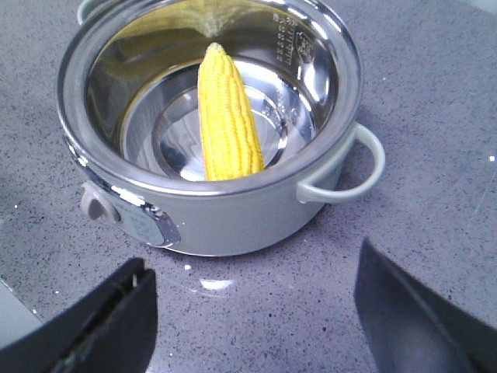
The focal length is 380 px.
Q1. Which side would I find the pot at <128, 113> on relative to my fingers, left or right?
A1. left

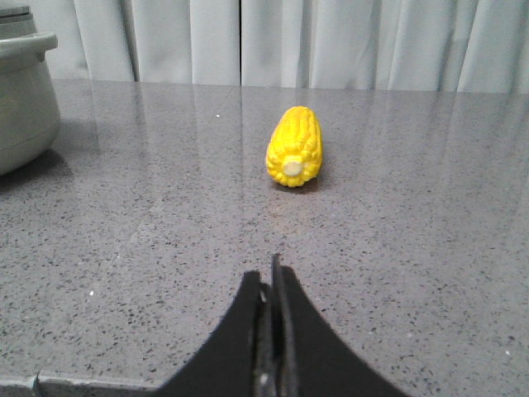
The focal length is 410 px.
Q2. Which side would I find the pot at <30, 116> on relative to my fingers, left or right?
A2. left

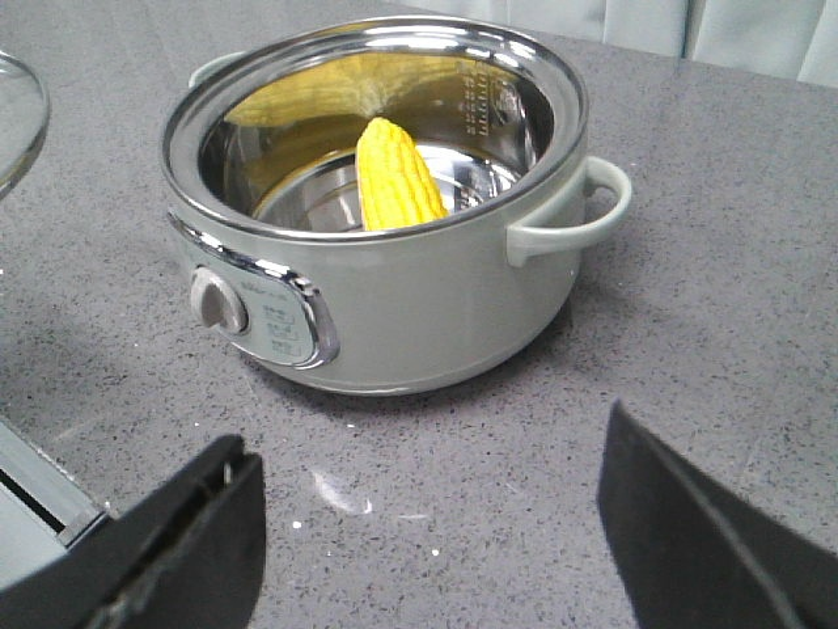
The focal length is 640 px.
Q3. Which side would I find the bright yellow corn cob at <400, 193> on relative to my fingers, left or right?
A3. left

